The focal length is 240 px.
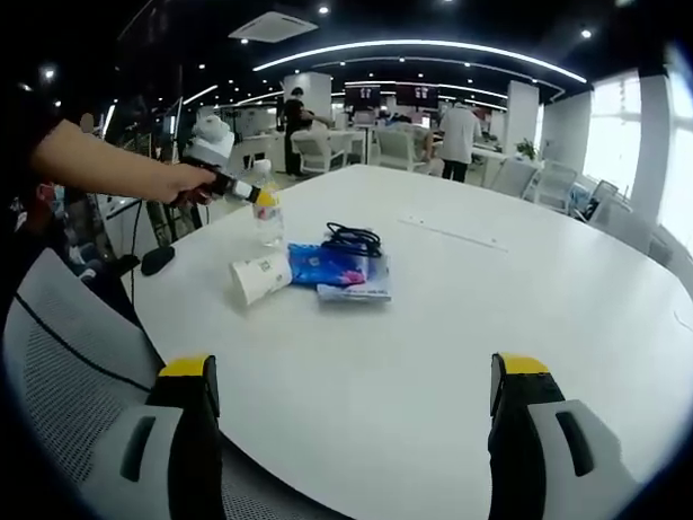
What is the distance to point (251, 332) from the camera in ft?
0.972

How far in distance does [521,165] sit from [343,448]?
5.821ft

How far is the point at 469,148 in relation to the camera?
7.376ft

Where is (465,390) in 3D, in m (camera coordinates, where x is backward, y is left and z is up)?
(-0.216, -0.134, -0.150)

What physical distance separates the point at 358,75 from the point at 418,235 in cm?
651.4

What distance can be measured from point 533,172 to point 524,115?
4.268 meters

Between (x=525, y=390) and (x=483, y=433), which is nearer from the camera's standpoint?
(x=525, y=390)

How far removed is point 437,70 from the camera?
413.0 cm

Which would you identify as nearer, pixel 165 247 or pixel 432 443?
pixel 432 443

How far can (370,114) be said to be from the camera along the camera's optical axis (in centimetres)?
316.3

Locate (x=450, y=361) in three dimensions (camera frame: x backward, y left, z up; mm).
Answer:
(-254, -126, -126)

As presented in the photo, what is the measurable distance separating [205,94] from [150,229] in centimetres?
555.3

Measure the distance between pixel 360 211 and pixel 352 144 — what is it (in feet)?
11.068

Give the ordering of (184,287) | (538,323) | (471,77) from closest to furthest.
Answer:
(538,323) → (184,287) → (471,77)

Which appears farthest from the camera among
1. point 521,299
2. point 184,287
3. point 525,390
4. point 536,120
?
point 536,120

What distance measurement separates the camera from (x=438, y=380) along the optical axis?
0.233 meters

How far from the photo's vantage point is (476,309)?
0.326 meters

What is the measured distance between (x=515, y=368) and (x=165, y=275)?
551 mm

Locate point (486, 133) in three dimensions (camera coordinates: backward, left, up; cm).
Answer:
(-449.5, -341.0, 309.2)

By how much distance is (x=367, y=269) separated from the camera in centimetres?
38.9

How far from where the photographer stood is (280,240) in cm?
50.0

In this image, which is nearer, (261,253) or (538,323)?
(538,323)

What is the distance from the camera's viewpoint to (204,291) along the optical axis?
36.0 centimetres
